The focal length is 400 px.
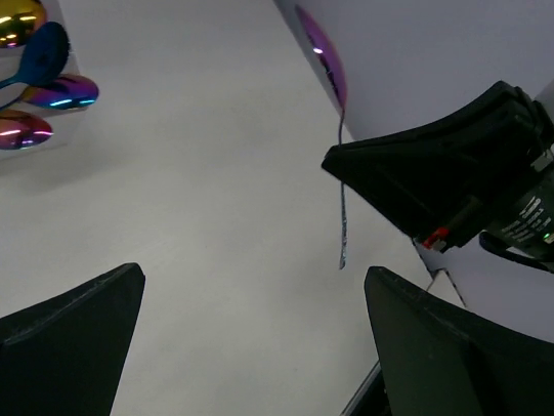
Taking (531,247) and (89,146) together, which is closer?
(531,247)

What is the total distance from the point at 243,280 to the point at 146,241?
13.1cm

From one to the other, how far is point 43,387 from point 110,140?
41.1 centimetres

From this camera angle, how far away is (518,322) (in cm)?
75.3

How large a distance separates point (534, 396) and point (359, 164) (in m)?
0.218

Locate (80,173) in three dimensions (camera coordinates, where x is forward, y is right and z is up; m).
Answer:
(0.419, -0.208, 0.036)

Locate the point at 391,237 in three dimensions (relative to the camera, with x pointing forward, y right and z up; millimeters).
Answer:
(727, 207, -53)

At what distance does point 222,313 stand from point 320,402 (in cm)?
18.4

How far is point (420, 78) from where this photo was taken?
2.240ft

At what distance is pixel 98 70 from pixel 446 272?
704mm

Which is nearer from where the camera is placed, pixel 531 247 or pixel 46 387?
pixel 46 387

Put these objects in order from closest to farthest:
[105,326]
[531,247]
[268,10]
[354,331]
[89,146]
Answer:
[105,326] < [531,247] < [89,146] < [354,331] < [268,10]

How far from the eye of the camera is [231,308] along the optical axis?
1.568 feet

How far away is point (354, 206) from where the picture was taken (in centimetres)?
68.8

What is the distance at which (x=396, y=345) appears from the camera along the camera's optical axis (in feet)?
0.373

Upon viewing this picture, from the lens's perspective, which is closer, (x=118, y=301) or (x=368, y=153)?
(x=118, y=301)

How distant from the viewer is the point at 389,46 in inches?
27.27

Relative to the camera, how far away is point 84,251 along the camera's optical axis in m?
0.395

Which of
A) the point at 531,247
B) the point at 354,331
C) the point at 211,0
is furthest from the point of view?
the point at 211,0

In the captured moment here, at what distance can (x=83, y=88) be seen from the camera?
0.323 m

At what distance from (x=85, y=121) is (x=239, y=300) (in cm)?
27.1

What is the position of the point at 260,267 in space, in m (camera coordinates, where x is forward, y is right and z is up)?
(0.524, -0.022, -0.079)

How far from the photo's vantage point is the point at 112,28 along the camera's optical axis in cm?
50.2
